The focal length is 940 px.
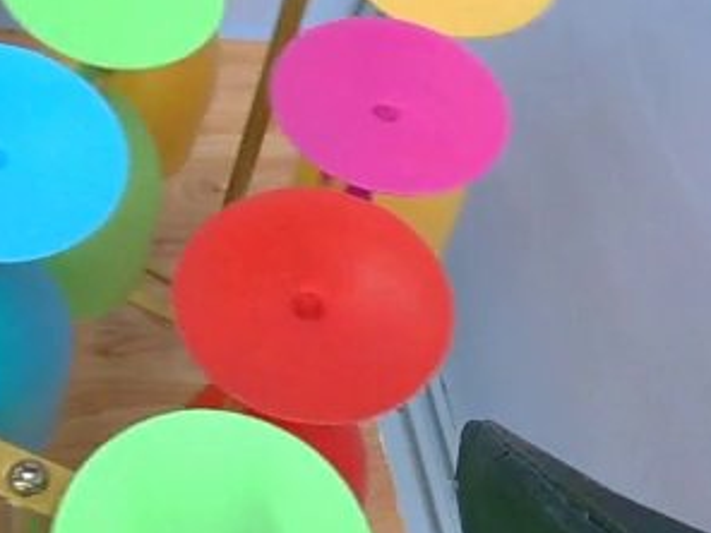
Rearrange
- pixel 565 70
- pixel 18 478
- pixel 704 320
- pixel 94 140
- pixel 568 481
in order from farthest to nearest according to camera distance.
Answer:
pixel 565 70 → pixel 704 320 → pixel 94 140 → pixel 18 478 → pixel 568 481

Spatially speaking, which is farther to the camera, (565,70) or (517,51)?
(517,51)

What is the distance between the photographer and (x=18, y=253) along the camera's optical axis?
0.765ft

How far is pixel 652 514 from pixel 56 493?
0.147m

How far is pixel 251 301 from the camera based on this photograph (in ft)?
0.813

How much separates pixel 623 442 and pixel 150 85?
0.335 metres

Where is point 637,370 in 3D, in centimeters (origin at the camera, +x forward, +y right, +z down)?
(53.3, 15.1, 5.8)

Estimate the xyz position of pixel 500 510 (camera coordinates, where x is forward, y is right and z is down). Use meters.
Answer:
(0.132, 0.020, 0.034)

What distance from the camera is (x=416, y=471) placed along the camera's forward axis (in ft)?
2.074

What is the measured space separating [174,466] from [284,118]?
0.119m

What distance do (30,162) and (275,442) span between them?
0.104 meters

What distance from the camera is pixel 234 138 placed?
0.729 m

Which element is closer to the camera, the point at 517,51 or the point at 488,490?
the point at 488,490

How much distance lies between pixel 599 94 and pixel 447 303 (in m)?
0.342

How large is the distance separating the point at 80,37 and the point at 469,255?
449 mm

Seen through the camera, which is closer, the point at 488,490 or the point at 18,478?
the point at 488,490

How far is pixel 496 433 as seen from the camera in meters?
0.138

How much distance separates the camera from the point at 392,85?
308mm

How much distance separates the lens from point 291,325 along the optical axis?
24.6cm

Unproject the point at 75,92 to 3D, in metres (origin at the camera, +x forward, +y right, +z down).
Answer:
(0.268, -0.082, -0.051)

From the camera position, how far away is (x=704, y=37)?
0.489 meters

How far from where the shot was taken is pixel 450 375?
2.354ft

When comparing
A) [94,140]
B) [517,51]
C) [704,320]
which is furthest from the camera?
[517,51]
